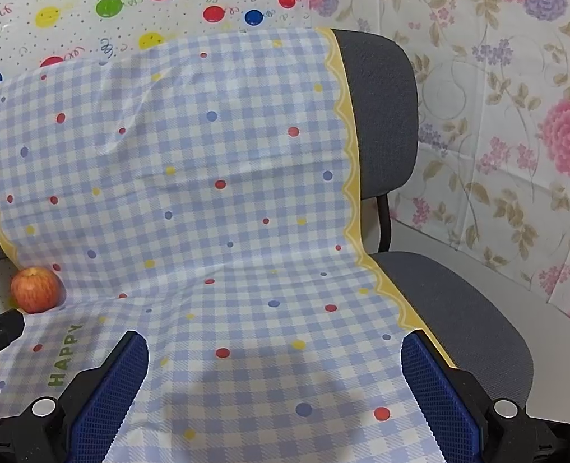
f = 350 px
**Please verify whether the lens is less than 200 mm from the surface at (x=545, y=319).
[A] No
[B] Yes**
[A]

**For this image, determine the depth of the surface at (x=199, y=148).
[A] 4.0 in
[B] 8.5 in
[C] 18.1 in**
[C]

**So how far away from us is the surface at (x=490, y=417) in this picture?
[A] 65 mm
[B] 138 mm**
[A]

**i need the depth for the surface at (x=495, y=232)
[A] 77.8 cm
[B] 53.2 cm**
[B]

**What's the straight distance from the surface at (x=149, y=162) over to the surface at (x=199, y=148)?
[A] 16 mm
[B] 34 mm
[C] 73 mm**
[C]

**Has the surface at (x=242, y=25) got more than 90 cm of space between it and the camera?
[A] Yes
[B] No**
[B]

